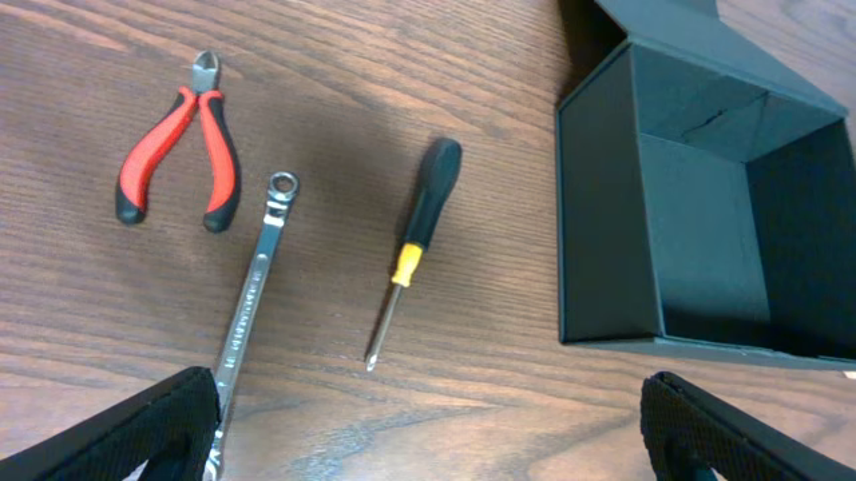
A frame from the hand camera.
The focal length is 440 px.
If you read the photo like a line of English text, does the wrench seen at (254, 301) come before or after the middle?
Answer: Before.
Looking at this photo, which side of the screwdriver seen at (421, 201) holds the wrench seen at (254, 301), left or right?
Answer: Left.
